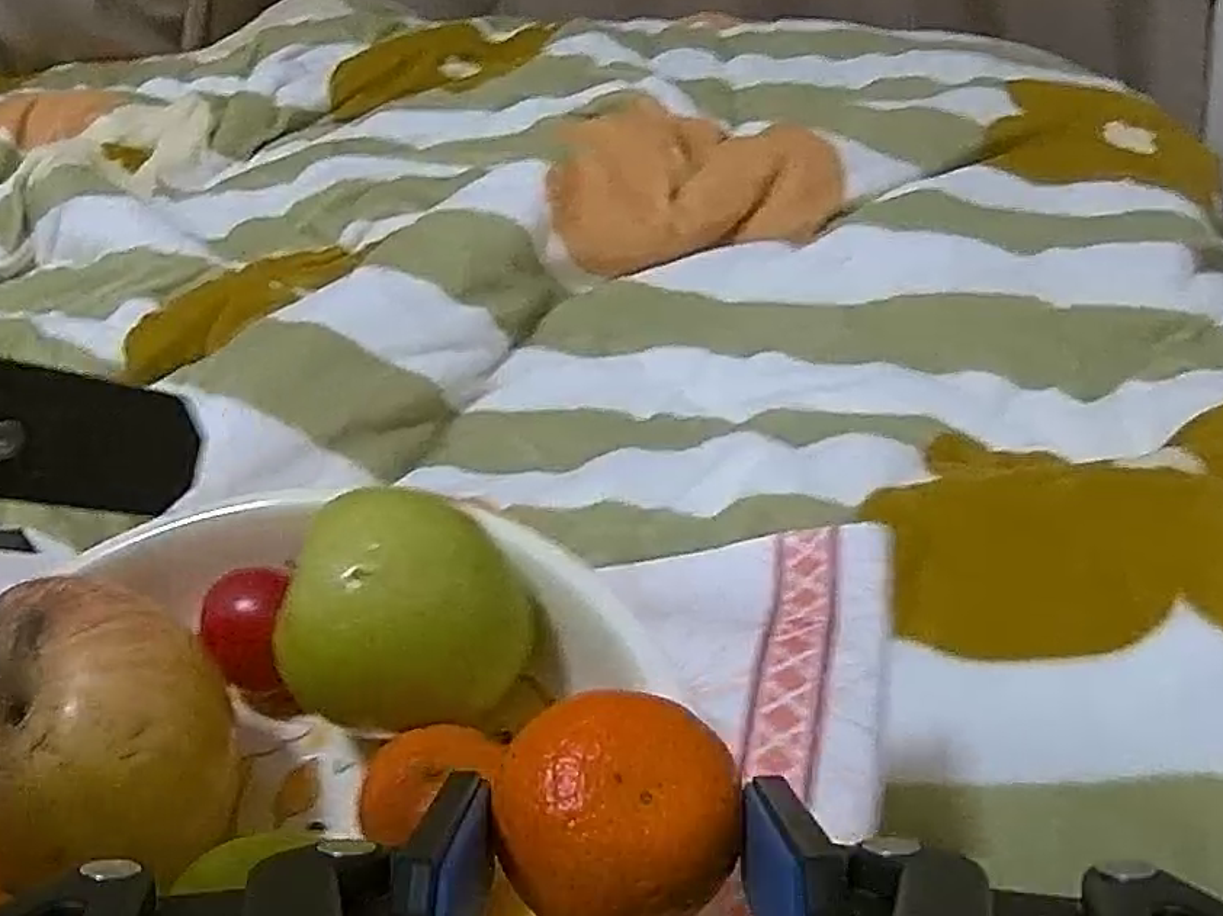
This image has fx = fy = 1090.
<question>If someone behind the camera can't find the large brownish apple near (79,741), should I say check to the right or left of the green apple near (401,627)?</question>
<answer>left</answer>
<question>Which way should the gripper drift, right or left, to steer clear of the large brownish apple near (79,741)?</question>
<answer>right</answer>
